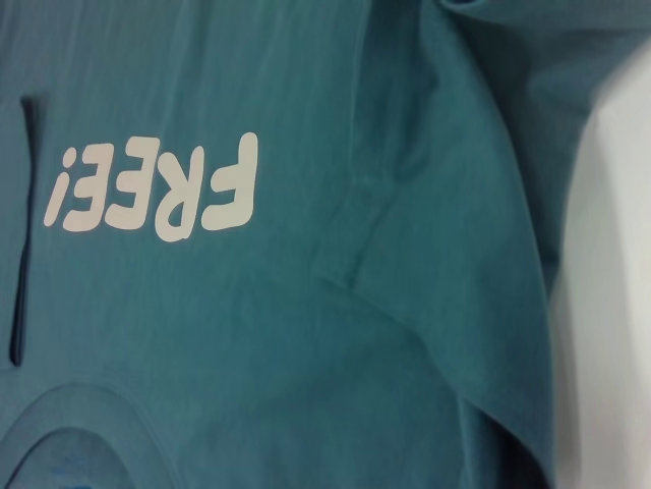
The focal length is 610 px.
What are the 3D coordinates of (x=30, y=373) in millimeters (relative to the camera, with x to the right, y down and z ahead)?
(-178, 74, 368)

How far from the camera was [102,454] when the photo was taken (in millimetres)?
318

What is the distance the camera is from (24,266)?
0.39 meters

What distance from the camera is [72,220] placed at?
0.38 m

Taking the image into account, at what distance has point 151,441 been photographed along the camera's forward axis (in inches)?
11.84

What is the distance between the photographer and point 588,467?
0.20 meters

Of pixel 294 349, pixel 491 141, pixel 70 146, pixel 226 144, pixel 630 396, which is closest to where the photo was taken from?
pixel 630 396

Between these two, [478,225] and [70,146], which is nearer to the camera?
[478,225]

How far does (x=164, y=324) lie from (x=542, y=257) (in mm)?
188

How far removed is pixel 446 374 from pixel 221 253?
5.26 inches

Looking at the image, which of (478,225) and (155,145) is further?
(155,145)

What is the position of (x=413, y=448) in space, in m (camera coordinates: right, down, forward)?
(0.030, 0.073, 0.225)

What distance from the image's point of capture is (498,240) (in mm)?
212

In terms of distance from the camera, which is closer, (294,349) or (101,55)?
(294,349)

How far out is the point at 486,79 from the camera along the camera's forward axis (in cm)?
23.3

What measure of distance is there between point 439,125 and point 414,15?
48mm

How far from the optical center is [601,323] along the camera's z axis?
204 mm

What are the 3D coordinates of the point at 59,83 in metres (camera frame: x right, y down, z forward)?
(-0.183, -0.111, 0.418)

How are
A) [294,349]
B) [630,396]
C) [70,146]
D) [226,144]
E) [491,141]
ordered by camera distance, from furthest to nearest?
1. [70,146]
2. [226,144]
3. [294,349]
4. [491,141]
5. [630,396]

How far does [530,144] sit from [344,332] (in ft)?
0.33

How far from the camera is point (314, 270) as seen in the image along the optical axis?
26.6 cm

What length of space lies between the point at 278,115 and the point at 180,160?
67mm

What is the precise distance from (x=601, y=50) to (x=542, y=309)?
92 mm
